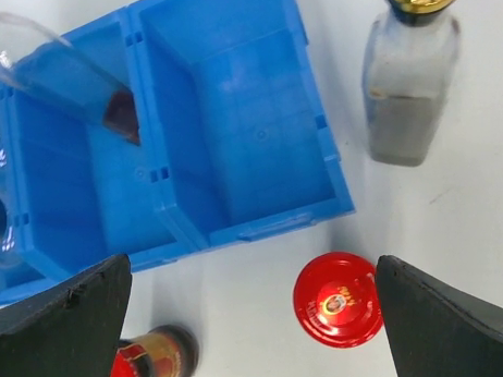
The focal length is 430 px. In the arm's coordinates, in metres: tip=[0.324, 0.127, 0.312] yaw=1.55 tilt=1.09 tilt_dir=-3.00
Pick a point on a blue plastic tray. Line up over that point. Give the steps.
Blue plastic tray: pixel (234, 163)
Where the gripper would land: (322, 277)
Gap right in the picture ≈ -0.111 m
Gap up in the picture ≈ 0.130 m
Picture right, in the arm's axes = (cos(yaw), sin(yaw)) = (cos(1.55), sin(1.55)) = (0.021, 1.000)
Picture up, in the arm's axes = (-sin(yaw), cos(yaw)) = (-1.000, 0.021)
Move = gap right × picture right + gap up × picture up = -0.111 × (0.021, 1.000) + 0.130 × (-1.000, 0.021) = (-0.132, -0.108) m
New position = tip + move = (0.324, 0.127) + (-0.132, -0.108) = (0.192, 0.019) m
Length of the move = √((-0.132)² + (-0.108)²) = 0.171 m
Lined up before moving (within 0.02 m)? 0.171 ≥ 0.02, so no
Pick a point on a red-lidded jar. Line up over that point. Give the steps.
Red-lidded jar: pixel (335, 300)
Where the gripper would land: (322, 277)
Gap right in the picture ≈ 0.008 m
Gap up in the picture ≈ -0.015 m
Picture right, in the arm's axes = (cos(yaw), sin(yaw)) = (cos(1.55), sin(1.55)) = (0.021, 1.000)
Picture up, in the arm's axes = (-sin(yaw), cos(yaw)) = (-1.000, 0.021)
Move = gap right × picture right + gap up × picture up = 0.008 × (0.021, 1.000) + (-0.015) × (-1.000, 0.021) = (0.015, 0.008) m
New position = tip + move = (0.324, 0.127) + (0.015, 0.008) = (0.339, 0.135) m
Length of the move = √(0.015² + 0.008²) = 0.017 m
Lined up before moving (within 0.02 m)? 0.017 < 0.02, so yes
